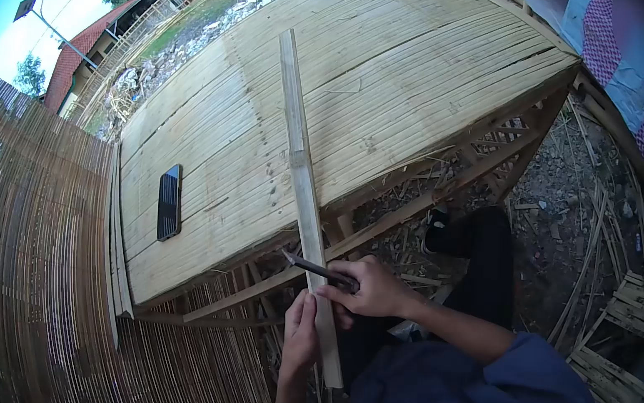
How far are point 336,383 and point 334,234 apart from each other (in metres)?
0.318

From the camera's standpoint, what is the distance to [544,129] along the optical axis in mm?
445

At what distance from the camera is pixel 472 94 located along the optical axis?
306mm

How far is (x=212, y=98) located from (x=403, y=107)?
468 millimetres

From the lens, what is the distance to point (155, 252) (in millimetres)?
474

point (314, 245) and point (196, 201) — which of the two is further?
point (196, 201)

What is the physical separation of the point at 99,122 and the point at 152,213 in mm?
6860

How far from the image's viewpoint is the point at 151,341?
0.588 m

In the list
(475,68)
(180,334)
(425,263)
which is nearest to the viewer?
(475,68)

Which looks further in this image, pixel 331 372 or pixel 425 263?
pixel 425 263

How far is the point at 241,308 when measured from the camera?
1.065m

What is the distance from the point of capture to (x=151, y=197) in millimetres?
539

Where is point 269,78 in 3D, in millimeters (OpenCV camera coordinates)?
(-113, -268, 506)

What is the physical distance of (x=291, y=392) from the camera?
0.294m

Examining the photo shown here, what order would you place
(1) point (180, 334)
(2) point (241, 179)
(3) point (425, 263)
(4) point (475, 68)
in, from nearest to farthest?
(4) point (475, 68) → (2) point (241, 179) → (1) point (180, 334) → (3) point (425, 263)

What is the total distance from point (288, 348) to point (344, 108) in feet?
1.192

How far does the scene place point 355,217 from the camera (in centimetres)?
125.2

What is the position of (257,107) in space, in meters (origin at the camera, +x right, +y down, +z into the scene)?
(-0.128, -0.189, 0.481)

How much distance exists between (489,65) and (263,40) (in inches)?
21.87

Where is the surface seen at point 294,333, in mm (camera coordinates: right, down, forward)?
(-35, 172, 303)

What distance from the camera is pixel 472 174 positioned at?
495 millimetres

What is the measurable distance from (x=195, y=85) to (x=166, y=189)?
0.351 meters
